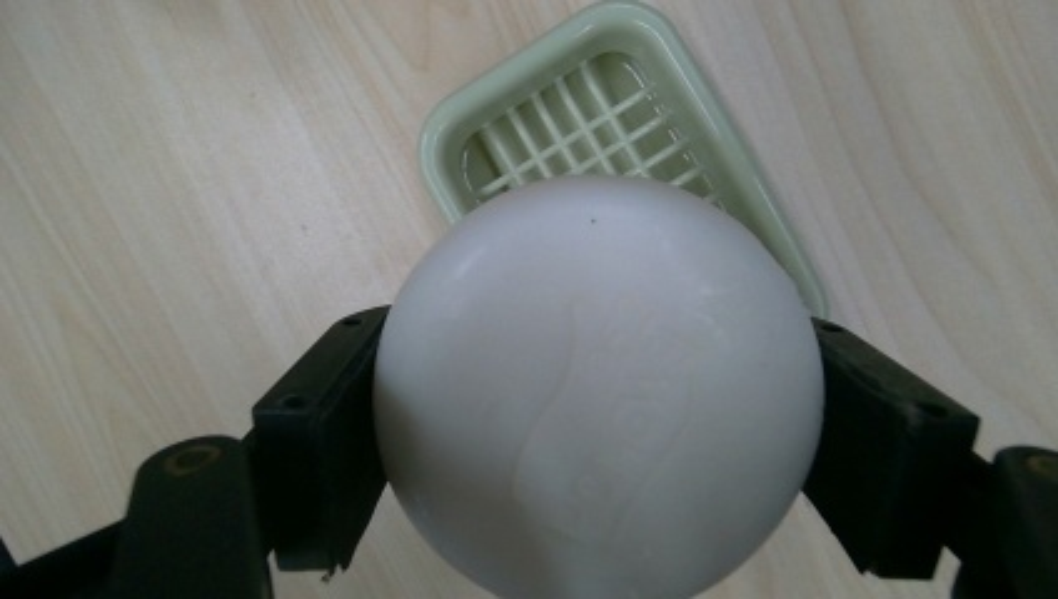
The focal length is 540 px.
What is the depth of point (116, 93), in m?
0.197
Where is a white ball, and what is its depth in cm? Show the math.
Position in the image: (600, 370)
Opposite edges: (375, 388), (822, 388)
Apparent size = 822 - 375 = 447 px
True size ≈ 6.2 cm
Distance from the camera = focal length * true size / apparent size = 540 * 6.2 / 447 = 7.5 cm
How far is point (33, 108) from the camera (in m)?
0.200
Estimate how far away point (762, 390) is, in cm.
6.9
